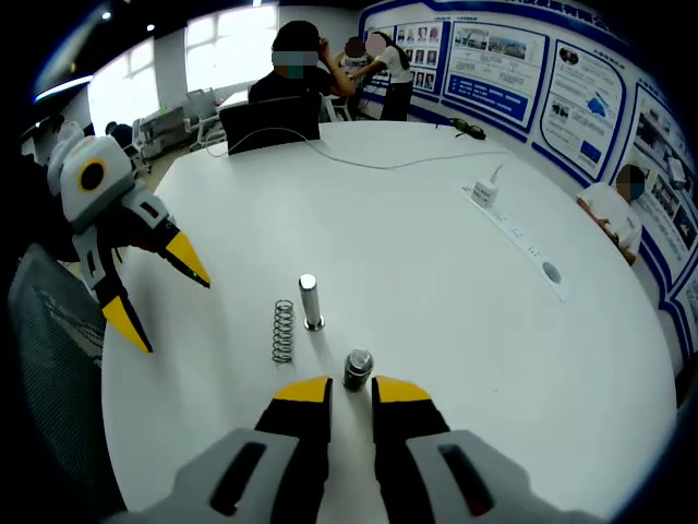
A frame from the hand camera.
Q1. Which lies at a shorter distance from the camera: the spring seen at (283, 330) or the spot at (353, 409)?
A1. spot at (353, 409)

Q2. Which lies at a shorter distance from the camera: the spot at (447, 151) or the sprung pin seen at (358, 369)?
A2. sprung pin seen at (358, 369)

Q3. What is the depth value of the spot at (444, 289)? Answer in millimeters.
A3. 219

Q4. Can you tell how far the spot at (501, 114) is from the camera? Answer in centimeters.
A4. 144

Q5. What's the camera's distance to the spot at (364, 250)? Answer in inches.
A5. 10

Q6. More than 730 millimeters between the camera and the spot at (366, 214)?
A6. No.

